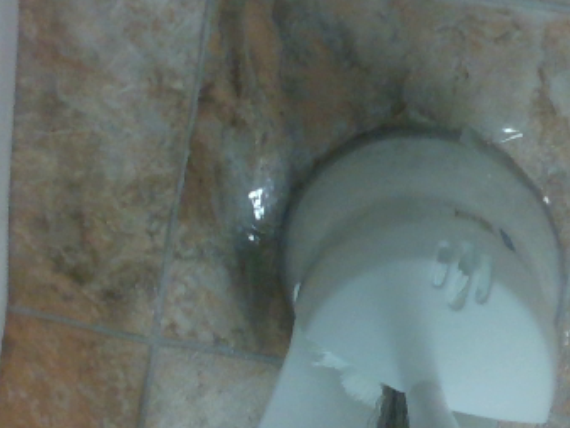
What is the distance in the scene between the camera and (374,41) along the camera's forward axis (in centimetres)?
38.0

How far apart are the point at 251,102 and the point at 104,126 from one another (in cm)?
5.8

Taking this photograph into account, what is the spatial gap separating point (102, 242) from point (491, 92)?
161 millimetres

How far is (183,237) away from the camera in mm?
402

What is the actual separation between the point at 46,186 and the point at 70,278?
0.037m

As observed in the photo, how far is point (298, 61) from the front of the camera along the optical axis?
15.12 inches

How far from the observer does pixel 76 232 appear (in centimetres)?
40.7

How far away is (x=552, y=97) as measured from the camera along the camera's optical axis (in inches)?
14.75

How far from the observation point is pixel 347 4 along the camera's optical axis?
0.378m

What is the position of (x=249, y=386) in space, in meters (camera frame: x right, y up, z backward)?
(-0.014, -0.069, -0.412)

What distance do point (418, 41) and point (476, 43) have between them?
21mm

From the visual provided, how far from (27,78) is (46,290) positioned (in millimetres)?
83

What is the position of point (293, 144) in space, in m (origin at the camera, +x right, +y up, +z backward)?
(0.003, 0.026, -0.390)

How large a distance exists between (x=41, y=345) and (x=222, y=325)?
74 millimetres

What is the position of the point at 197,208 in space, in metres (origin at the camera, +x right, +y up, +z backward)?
(-0.034, 0.002, -0.399)

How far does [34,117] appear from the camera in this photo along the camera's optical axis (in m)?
0.400

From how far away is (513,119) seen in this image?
37.8cm

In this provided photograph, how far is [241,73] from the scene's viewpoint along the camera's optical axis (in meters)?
0.387
